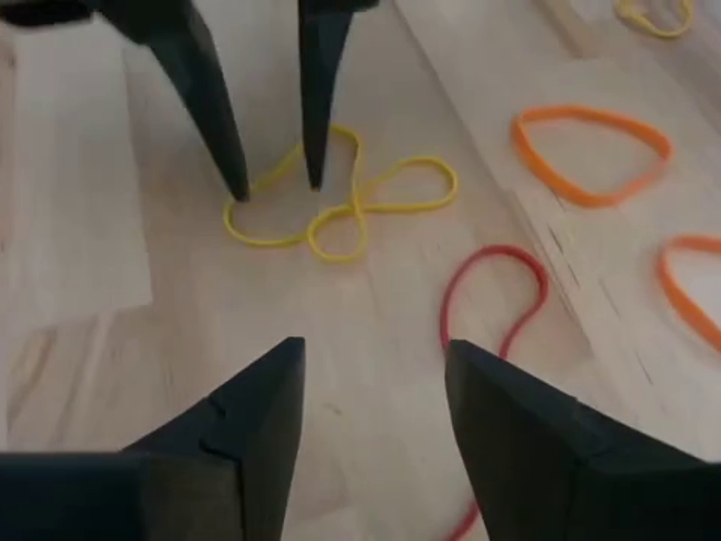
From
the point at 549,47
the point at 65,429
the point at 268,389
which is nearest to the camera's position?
the point at 268,389

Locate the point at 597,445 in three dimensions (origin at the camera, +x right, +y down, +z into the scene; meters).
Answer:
(0.030, 0.022, 0.062)

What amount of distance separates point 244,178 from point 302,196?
2.9 centimetres

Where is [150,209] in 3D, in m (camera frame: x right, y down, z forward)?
(-0.079, -0.023, 0.179)

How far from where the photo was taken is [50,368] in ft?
0.485

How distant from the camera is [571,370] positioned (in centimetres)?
16.4

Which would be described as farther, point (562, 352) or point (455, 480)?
point (562, 352)

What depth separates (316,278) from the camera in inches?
6.76

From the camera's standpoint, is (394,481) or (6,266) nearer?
(394,481)

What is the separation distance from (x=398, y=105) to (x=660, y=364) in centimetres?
14.3

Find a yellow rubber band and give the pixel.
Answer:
(343,203)

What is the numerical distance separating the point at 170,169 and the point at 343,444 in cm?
12.4

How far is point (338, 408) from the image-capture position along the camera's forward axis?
151mm

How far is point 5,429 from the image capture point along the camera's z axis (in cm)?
13.8

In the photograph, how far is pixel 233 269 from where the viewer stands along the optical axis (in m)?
0.171

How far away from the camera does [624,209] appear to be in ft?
0.656

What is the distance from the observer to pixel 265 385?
0.078 meters

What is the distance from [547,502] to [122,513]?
57 millimetres
